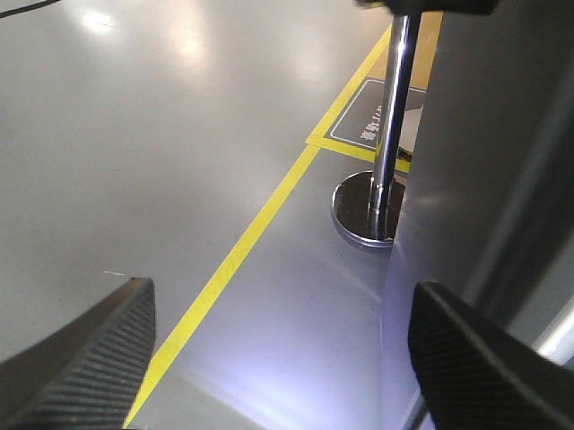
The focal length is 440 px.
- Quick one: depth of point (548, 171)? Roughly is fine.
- Around 0.2 meters.
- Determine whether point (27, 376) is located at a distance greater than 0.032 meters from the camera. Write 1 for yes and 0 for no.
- 1
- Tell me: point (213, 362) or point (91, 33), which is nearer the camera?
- point (213, 362)
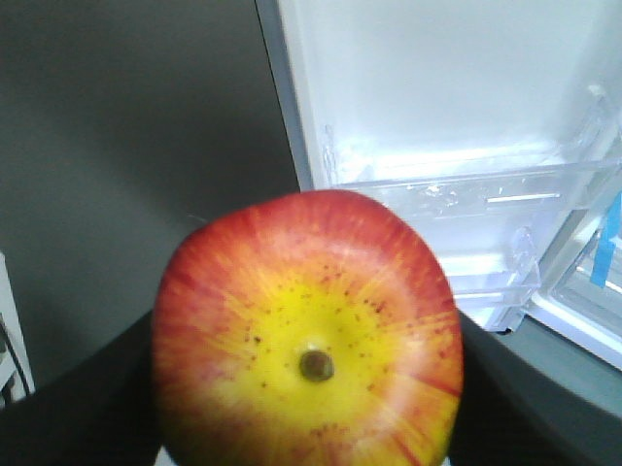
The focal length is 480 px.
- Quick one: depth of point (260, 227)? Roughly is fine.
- Around 0.1 meters.
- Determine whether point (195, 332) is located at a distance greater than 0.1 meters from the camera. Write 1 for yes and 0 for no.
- 0
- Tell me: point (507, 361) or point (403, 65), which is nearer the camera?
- point (507, 361)
